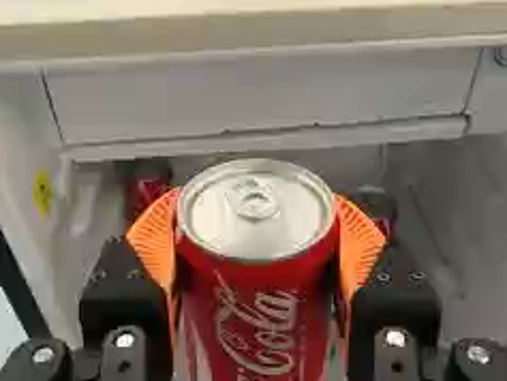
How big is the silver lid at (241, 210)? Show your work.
True size ≈ 5.3 cm
Edge pixels: (178, 210), (334, 210)
Apparent size = 334 - 178 = 156 px
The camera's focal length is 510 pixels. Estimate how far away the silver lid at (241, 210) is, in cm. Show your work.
Distance from the camera = focal length * true size / apparent size = 510 * 5.3 / 156 = 17.3 cm
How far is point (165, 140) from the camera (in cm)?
39.9
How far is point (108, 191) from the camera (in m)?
0.536
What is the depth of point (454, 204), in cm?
57.4
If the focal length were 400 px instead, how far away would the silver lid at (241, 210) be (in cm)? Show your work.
Distance from the camera = focal length * true size / apparent size = 400 * 5.3 / 156 = 13.6 cm
